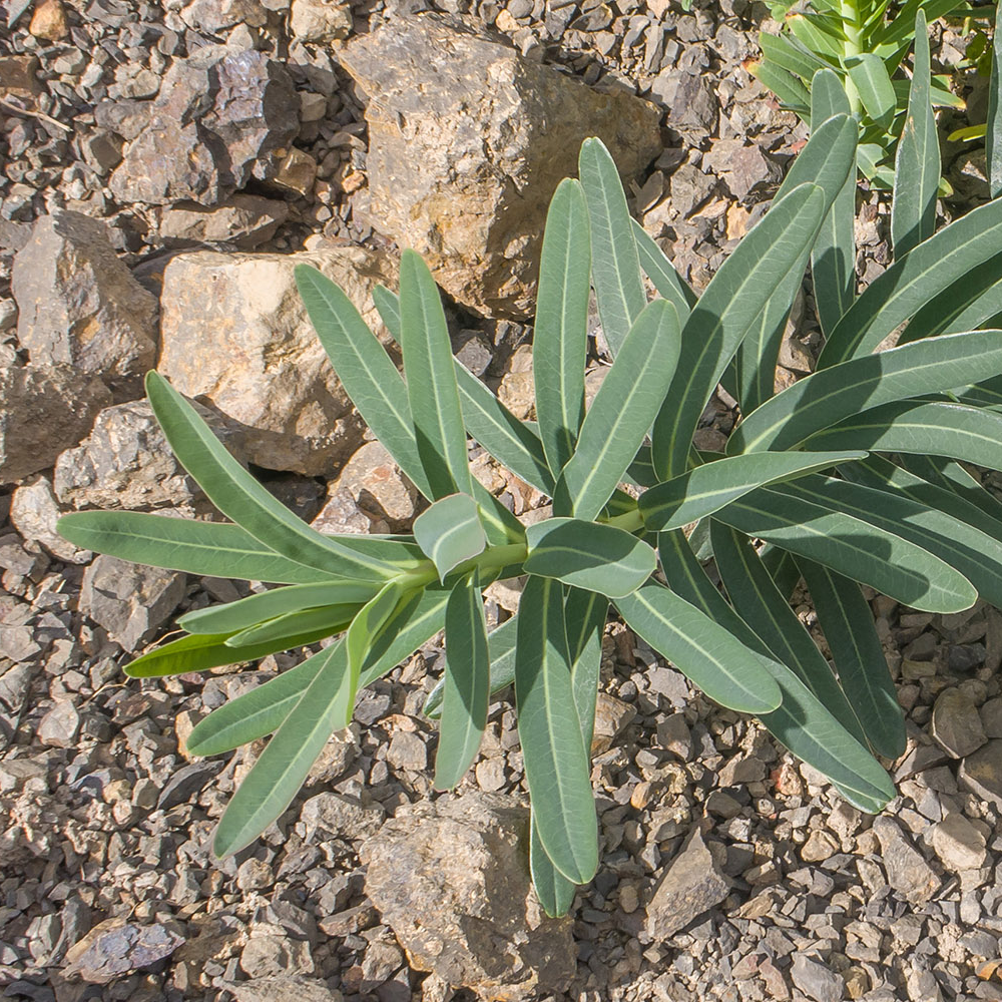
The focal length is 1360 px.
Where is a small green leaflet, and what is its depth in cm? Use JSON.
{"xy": [554, 733], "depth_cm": 28.1}
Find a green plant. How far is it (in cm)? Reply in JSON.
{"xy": [636, 499], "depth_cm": 32.1}
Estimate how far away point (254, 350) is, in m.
0.40
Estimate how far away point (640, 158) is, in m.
0.46
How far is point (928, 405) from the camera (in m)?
0.32
